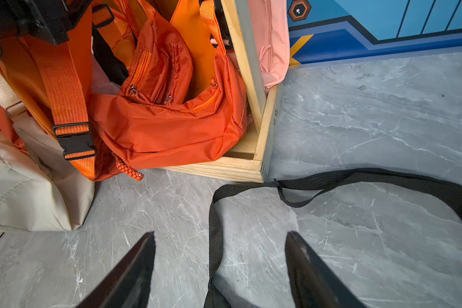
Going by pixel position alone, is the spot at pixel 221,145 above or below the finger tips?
Above.
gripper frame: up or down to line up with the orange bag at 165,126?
Down.
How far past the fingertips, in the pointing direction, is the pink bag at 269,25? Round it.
0.33 meters.
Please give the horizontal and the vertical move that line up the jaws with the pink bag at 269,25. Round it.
Right 0.09 meters, then up 0.10 meters.
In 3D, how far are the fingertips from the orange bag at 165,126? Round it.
0.26 meters.
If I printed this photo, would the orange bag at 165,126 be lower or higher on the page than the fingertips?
Higher.
